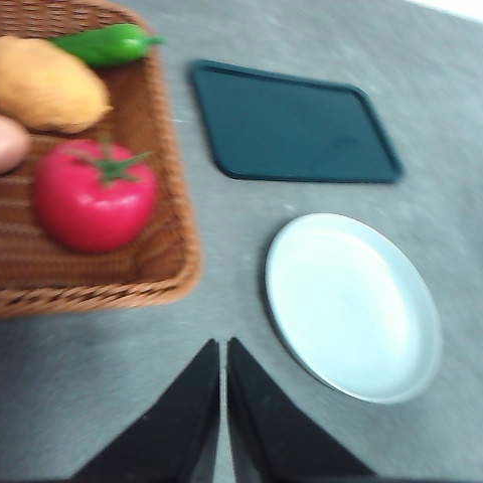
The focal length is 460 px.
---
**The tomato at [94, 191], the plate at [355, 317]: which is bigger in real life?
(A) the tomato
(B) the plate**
B

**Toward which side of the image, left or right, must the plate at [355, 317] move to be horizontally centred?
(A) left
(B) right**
A

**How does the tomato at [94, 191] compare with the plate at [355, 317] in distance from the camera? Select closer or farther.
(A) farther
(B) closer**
B

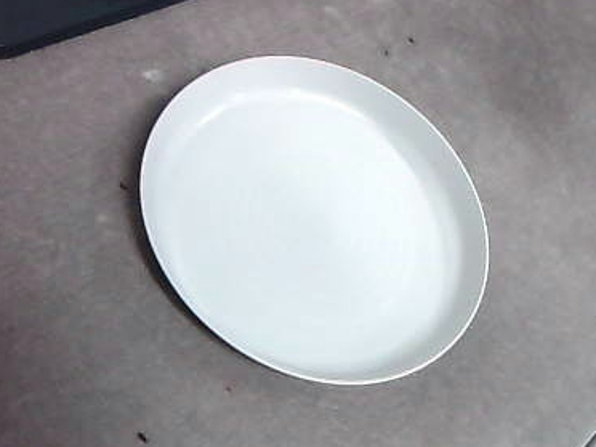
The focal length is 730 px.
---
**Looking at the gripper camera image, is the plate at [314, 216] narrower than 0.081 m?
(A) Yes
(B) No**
B

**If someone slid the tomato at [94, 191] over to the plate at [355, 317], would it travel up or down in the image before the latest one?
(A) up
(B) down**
B

